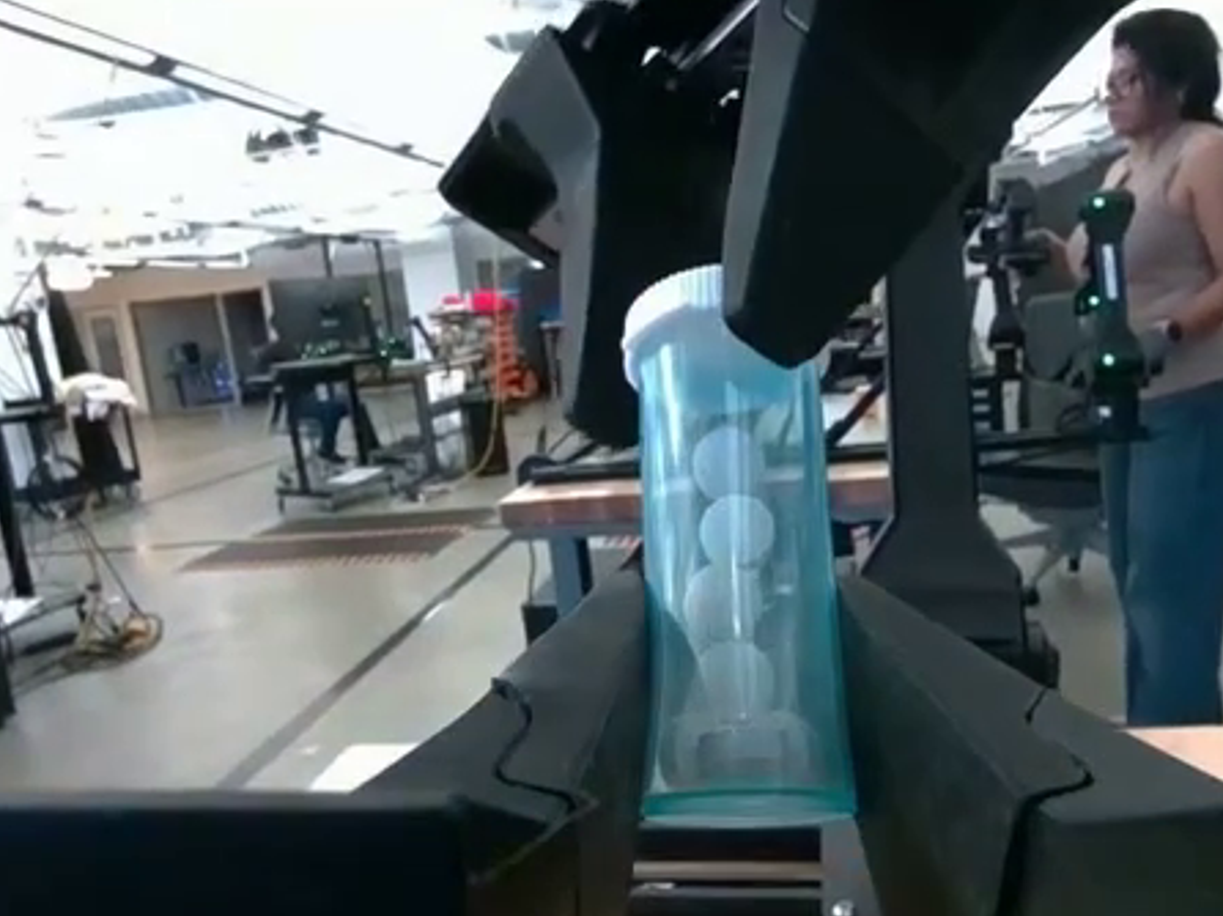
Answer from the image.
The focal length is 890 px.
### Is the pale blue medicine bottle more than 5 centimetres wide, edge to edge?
No.

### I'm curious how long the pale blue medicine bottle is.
5.6 centimetres.

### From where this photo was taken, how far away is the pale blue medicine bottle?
9.0 centimetres.

